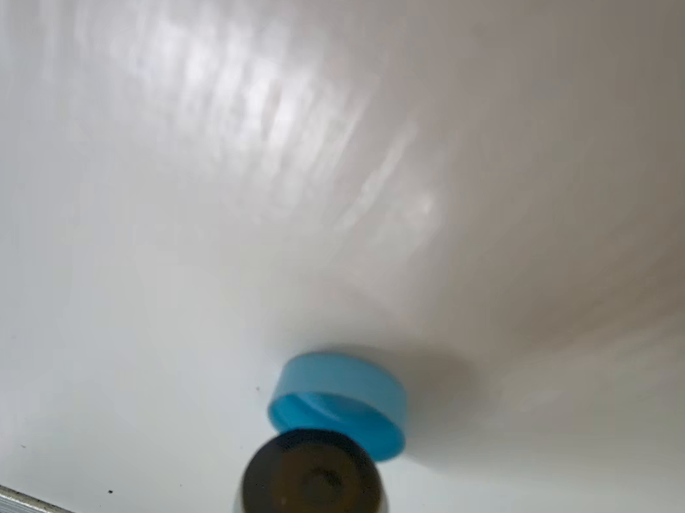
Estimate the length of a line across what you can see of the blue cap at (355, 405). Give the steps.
Real size: about 2.2 cm
Opposite edges: (278, 382), (405, 421)
Size in pixels = sqrt((405 - 278)^2 + (421 - 382)^2) = 133 px
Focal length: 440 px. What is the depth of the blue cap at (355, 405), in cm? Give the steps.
Depth = focal length * real size / size in pixels = 440 * 2.2 / 133 = 7.3 cm
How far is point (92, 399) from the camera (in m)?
0.11
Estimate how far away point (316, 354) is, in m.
0.07
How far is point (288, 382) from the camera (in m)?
0.07
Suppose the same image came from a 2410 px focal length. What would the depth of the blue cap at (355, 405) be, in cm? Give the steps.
Depth = focal length * real size / size in pixels = 2410 * 2.2 / 133 = 39.9 cm
